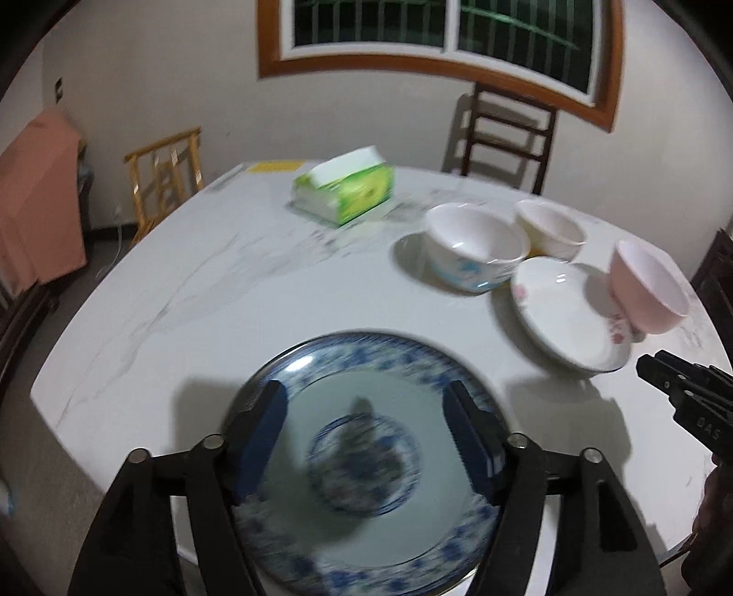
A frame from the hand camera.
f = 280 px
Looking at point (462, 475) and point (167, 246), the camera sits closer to point (462, 475).
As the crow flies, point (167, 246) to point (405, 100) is 97.1cm.
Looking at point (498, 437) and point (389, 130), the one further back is point (389, 130).
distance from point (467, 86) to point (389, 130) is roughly 37.4cm
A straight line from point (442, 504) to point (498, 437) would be 11.9cm long.
